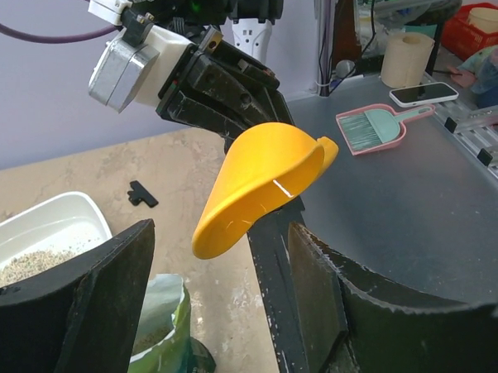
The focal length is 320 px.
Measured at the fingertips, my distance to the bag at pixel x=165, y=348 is 223 millimeters.
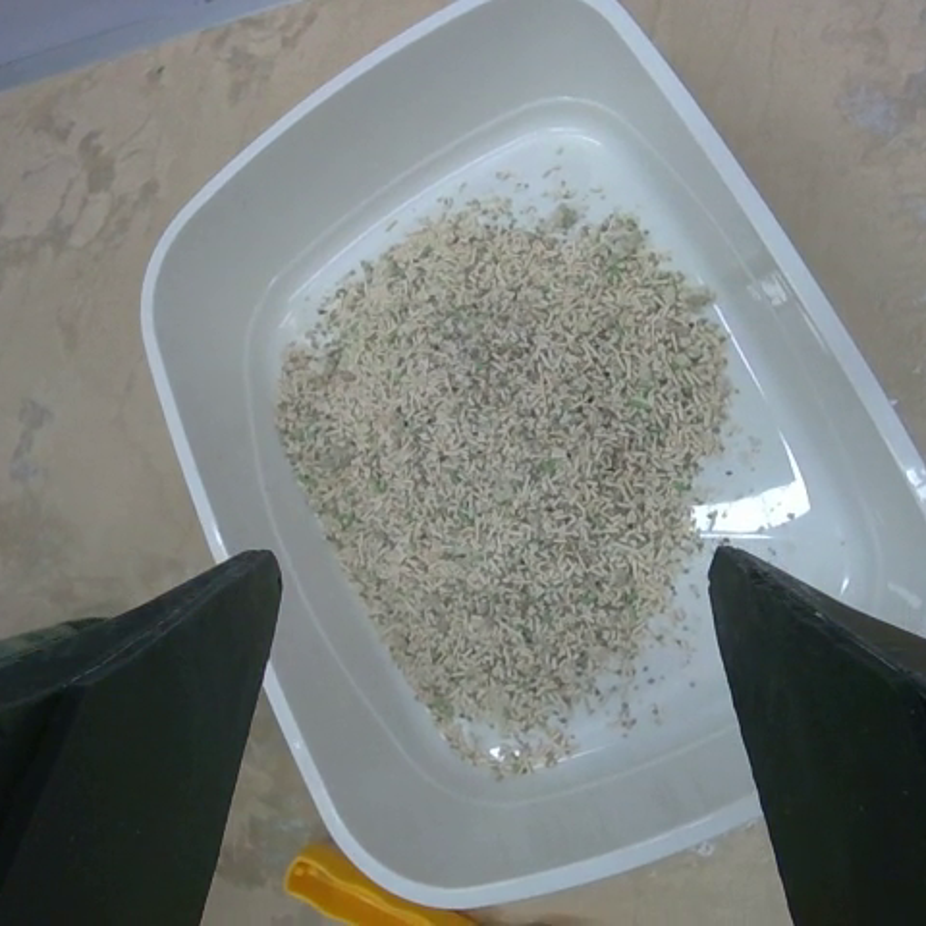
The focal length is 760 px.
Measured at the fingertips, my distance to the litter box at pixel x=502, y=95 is 313 millimeters.
